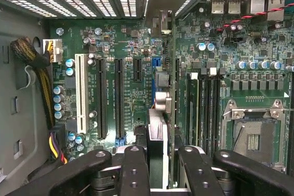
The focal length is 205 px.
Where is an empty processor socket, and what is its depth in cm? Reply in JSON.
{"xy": [253, 136], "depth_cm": 24.0}
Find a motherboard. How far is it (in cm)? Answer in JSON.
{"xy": [250, 50], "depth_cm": 23.2}
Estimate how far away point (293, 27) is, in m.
0.23
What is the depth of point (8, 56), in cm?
16.3
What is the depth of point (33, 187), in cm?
7.6
